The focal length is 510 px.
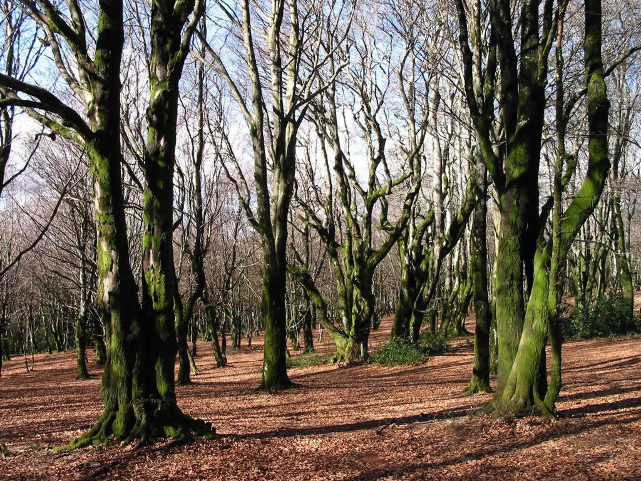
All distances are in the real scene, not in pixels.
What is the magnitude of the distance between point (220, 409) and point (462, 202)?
1109 cm

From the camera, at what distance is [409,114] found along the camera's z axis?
1325 cm

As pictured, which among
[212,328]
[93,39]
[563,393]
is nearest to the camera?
[563,393]

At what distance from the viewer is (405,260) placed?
14977mm

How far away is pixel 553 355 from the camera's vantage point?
5.29 metres

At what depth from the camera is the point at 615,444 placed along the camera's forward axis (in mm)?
4379

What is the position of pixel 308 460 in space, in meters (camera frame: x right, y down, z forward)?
(-0.11, 2.00, 4.64)

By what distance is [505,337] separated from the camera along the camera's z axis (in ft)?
20.0

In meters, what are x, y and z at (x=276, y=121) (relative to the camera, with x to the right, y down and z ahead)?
(-0.88, -2.39, 10.30)

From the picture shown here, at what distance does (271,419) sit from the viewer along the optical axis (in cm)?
689

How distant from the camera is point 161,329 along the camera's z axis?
16.9 ft

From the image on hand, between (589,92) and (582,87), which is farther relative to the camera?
(582,87)

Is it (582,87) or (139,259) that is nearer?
(582,87)

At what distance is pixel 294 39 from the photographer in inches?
425

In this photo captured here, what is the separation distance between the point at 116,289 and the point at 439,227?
36.8ft

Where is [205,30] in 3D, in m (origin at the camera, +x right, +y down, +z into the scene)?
(-2.49, -4.53, 11.02)

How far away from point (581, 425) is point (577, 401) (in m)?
1.61

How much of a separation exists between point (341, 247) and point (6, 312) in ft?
52.0

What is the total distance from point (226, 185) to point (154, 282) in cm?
1423

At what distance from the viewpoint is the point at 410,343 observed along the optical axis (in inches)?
564

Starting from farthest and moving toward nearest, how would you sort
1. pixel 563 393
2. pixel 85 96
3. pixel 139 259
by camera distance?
pixel 139 259 > pixel 563 393 > pixel 85 96

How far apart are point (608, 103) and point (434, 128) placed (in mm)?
7379

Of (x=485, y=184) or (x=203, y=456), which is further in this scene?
(x=485, y=184)
